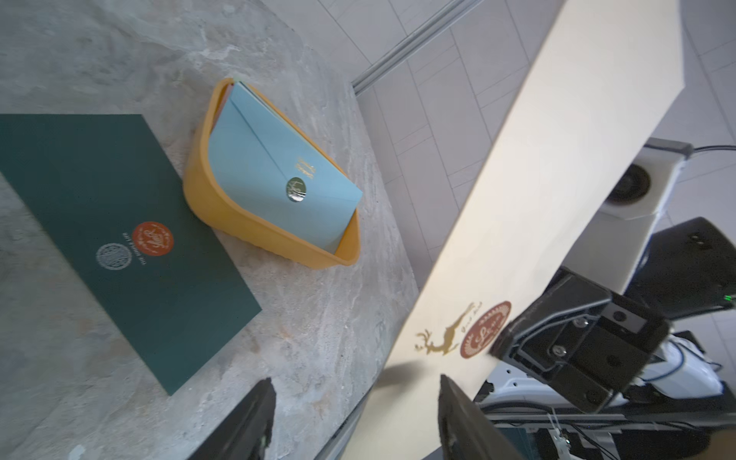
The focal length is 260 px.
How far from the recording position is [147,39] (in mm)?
268

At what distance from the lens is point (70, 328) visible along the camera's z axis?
6.59 inches

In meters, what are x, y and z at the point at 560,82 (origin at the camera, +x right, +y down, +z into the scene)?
(0.048, -0.035, 0.061)

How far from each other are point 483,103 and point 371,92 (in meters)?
0.326

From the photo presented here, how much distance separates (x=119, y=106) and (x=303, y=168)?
0.175 metres

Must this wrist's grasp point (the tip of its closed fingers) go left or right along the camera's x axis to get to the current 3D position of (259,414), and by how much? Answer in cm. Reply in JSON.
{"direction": "left", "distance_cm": 3.1}

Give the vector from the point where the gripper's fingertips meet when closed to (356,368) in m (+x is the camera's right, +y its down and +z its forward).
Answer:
(-0.005, 0.132, 0.290)

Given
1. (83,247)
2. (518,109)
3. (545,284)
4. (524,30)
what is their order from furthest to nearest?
(524,30) → (83,247) → (545,284) → (518,109)

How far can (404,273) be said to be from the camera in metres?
0.644

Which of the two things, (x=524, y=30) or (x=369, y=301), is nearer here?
(x=369, y=301)

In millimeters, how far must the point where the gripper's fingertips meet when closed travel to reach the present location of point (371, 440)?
31

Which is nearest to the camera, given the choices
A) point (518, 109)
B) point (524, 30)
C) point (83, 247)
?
point (518, 109)

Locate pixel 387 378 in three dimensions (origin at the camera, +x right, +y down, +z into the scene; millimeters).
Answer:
(10, 47, 92)

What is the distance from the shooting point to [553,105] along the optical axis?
2.44 inches

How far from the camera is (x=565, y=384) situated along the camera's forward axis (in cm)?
16.6

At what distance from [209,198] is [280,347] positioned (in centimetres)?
16.7

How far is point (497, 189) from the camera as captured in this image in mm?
66

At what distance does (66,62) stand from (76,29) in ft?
0.120

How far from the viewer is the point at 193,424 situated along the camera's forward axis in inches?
8.07

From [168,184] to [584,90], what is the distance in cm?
29.7

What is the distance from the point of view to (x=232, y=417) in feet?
0.236

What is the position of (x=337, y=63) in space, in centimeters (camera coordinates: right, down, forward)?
(-6.1, -44.7, 70.2)

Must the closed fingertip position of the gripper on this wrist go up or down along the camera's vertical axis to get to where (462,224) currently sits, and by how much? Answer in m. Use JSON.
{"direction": "up", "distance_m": 0.054}

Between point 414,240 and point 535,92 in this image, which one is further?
point 414,240

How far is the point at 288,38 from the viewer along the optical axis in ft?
1.665

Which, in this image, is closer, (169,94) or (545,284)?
(545,284)

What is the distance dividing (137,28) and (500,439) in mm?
412
